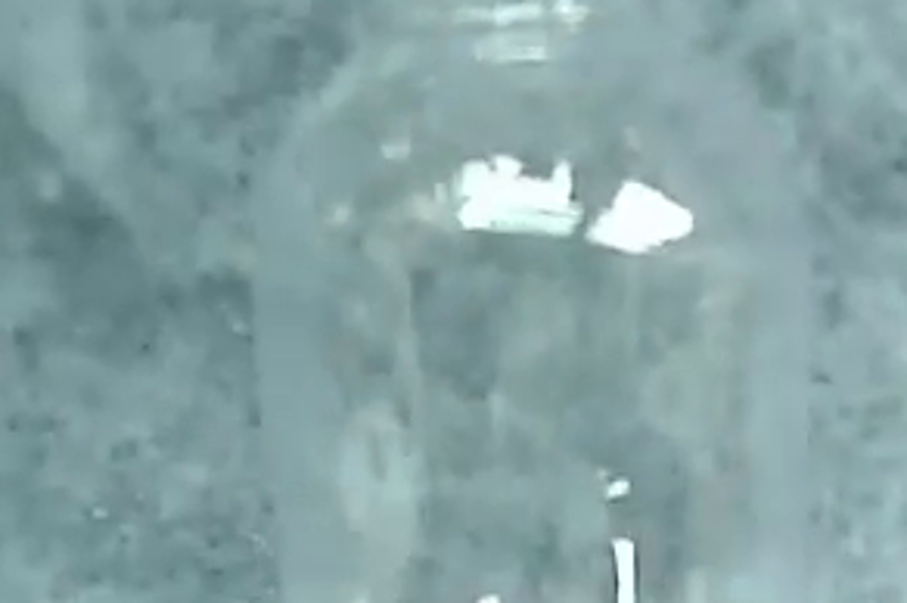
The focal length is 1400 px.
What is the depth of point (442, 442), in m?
0.121
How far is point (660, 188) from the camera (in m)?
0.117
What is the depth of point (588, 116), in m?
0.116
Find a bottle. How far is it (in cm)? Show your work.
Position in the image: (538, 315)
Endpoints: (274, 480), (806, 480)
Span in the image = 806 − 274 = 532 px
Physical span ≈ 4.9 cm
Depth = focal length × physical span ÷ span in the image = 1400 × 4.9 ÷ 532 = 12.9 cm
